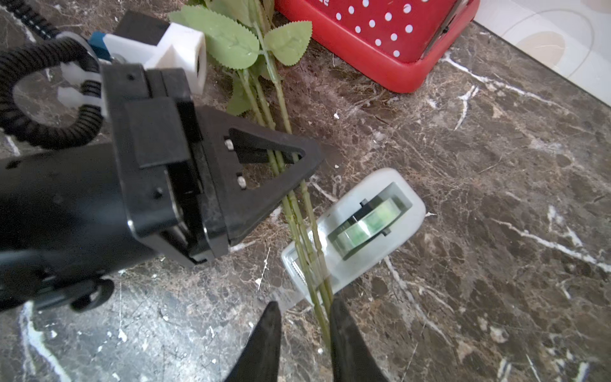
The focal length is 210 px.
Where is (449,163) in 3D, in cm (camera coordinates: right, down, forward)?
(15.8, -2.7, 23.3)

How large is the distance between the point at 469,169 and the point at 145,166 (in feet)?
0.929

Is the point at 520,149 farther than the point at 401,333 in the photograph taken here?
Yes

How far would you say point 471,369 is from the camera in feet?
0.593

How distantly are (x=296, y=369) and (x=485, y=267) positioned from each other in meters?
0.194

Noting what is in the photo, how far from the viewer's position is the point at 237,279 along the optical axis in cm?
18.8

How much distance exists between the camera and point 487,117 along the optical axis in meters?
0.252

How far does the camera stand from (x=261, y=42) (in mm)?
163

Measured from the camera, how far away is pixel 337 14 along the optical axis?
8.56 inches

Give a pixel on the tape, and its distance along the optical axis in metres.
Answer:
[396,205], 0.164 metres

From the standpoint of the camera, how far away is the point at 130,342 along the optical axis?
0.171m

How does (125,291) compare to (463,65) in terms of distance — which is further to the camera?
(463,65)

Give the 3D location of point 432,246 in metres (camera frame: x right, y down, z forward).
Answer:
(0.124, 0.051, 0.207)

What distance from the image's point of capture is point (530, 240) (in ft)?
0.703

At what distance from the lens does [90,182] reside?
8.2cm

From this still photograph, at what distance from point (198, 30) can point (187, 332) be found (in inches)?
8.52

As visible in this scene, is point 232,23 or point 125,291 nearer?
point 232,23

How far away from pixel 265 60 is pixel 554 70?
0.408m
